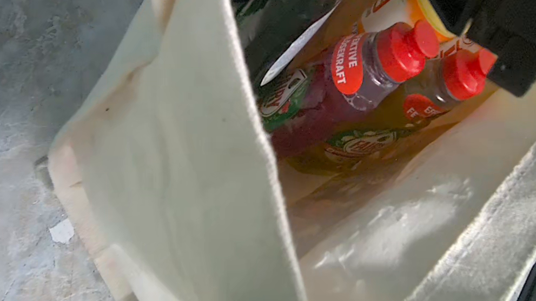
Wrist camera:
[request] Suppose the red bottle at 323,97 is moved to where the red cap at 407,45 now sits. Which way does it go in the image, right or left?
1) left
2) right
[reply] 2) right
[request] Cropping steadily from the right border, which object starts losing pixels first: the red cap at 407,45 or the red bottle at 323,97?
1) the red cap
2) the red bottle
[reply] 1) the red cap
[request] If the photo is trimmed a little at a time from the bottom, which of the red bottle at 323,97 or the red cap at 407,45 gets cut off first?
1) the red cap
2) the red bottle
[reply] 2) the red bottle
